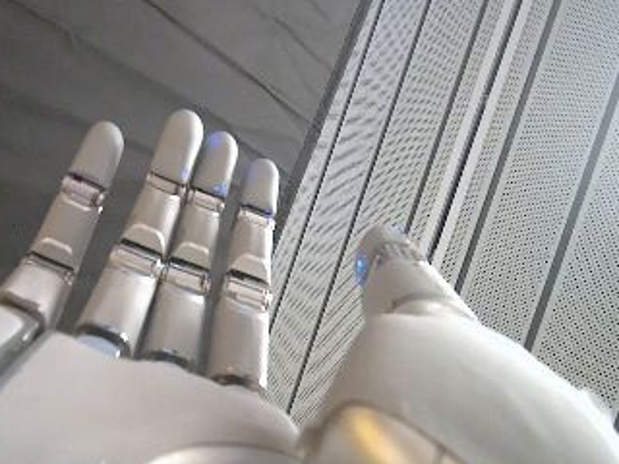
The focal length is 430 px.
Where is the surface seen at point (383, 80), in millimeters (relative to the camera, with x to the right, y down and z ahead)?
(232, -479, 1627)

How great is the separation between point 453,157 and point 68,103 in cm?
116.3

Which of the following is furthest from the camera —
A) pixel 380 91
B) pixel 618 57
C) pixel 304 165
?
pixel 380 91

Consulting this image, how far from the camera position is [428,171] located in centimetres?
146.0

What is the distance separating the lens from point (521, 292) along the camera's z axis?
124.5 centimetres

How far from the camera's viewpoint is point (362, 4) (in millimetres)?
890

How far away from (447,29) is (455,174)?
45.0cm

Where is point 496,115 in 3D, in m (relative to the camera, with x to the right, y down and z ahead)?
(0.494, -0.296, 1.394)

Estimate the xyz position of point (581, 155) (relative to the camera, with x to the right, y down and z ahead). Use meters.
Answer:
(0.632, -0.165, 1.259)

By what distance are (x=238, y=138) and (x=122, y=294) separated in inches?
25.54

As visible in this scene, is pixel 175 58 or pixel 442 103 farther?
pixel 442 103

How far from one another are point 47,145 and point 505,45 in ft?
4.334

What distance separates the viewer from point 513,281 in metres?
1.259

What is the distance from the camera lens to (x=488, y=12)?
1.481 metres

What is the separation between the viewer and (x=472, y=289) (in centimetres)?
130.2

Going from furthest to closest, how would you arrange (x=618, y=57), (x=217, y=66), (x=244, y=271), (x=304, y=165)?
(x=618, y=57)
(x=304, y=165)
(x=217, y=66)
(x=244, y=271)

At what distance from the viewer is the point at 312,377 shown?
146.8 centimetres

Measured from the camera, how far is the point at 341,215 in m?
1.582

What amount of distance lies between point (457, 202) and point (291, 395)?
770 mm

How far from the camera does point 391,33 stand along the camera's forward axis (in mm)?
1655

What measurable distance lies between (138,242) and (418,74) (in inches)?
61.47

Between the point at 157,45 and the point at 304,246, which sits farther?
the point at 304,246
